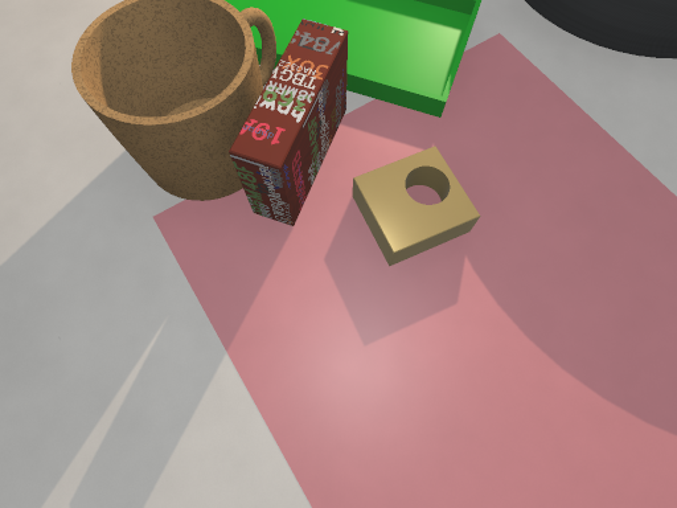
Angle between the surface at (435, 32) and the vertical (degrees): 90°
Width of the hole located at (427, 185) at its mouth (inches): 1.1 inches
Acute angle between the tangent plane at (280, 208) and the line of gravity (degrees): 0°
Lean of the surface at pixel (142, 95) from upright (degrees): 3°
